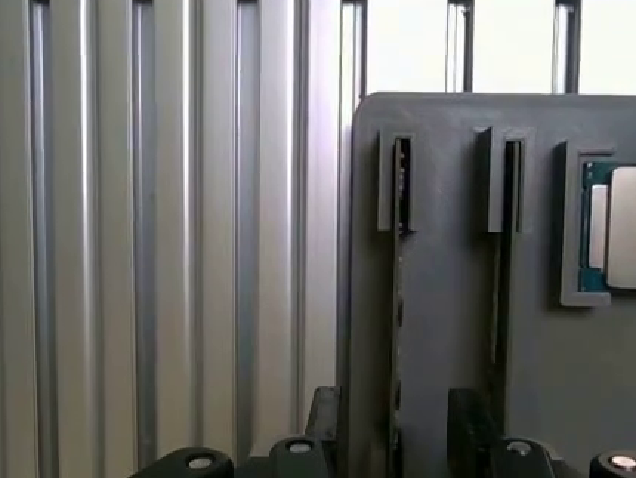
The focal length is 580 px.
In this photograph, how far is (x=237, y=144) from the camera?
0.226m

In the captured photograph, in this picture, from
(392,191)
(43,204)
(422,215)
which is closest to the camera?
(392,191)

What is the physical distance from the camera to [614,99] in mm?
205

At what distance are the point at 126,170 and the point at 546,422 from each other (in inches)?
7.34

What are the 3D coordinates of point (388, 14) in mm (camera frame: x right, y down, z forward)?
(26, -84, 218)

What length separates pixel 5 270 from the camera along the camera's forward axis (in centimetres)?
23.6

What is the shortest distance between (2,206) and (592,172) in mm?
222

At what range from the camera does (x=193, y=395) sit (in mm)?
230

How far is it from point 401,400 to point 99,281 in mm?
126

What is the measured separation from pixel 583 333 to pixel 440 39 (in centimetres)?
12.2

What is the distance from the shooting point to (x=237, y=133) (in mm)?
226

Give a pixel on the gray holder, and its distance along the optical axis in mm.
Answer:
(618, 378), 208 mm

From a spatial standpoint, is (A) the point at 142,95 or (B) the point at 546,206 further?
(A) the point at 142,95

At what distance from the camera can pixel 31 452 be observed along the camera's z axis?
0.237 metres

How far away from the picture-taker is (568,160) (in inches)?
7.71

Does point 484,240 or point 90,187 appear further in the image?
point 90,187

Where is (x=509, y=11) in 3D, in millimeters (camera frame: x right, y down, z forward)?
(71, -85, 214)

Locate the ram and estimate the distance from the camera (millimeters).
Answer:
(398, 304), 194 millimeters

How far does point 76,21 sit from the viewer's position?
9.00 inches
